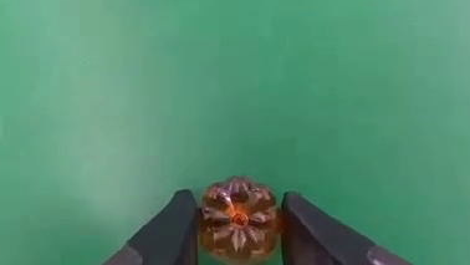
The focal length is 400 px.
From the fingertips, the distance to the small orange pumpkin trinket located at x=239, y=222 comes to 0.01 metres.
